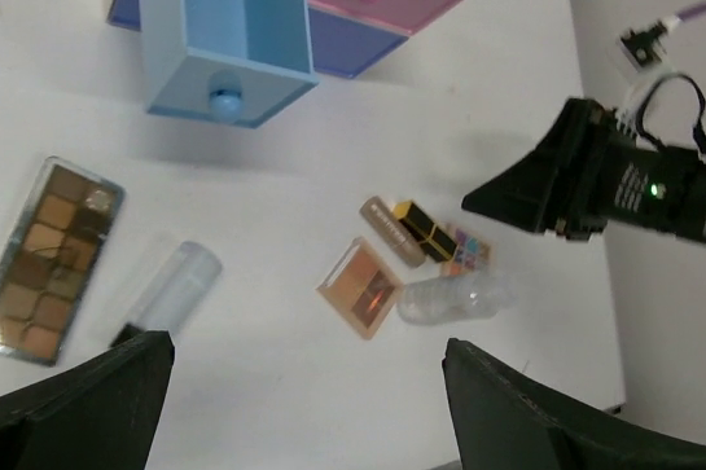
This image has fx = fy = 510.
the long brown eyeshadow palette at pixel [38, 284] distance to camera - 12.5 in
